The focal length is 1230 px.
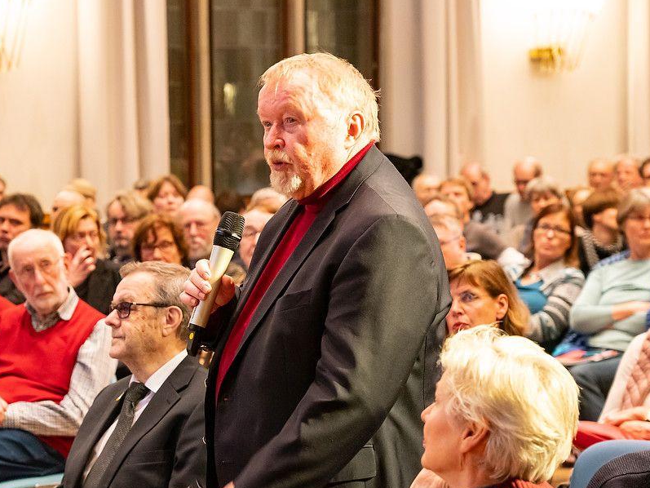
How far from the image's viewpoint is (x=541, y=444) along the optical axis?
1.82 meters

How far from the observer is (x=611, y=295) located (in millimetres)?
5324

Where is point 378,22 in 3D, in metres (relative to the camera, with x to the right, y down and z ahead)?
(0.43, -1.81, 10.12)

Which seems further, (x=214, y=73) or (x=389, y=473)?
(x=214, y=73)

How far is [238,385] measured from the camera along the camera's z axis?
7.65 feet

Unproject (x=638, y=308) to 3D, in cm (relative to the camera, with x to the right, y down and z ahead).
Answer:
(131, 27, 518)

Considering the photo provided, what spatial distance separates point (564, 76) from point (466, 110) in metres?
1.22

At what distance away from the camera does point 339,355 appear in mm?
2159

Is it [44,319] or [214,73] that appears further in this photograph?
[214,73]

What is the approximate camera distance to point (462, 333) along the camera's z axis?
1.99m

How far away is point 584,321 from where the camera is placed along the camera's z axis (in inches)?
207

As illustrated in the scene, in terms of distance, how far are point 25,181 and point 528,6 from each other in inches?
174

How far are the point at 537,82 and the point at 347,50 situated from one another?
167 centimetres

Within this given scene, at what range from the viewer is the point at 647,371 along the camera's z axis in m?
4.20

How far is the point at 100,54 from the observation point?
8.99m

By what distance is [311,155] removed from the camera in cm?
233

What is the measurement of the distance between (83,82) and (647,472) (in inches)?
292

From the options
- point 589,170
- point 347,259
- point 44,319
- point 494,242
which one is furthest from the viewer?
point 589,170

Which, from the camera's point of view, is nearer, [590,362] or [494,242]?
[590,362]

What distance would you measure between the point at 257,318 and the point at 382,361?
0.28 m

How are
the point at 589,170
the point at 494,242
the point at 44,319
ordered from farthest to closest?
the point at 589,170
the point at 494,242
the point at 44,319

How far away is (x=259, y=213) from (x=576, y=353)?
5.08 ft

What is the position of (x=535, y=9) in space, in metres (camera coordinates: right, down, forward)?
(1.76, -1.97, 10.42)
